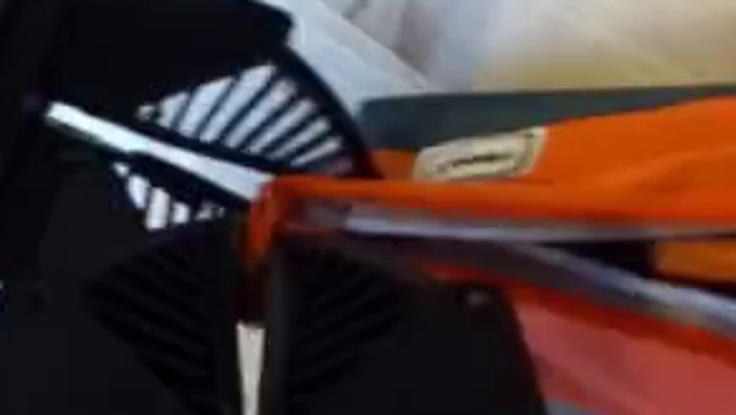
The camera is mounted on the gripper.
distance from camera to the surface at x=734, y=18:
11 inches
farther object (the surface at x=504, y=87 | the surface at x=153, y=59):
The surface at x=504, y=87
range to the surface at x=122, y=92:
9 inches
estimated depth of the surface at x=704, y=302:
8 inches
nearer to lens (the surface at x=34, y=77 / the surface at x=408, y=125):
The surface at x=34, y=77
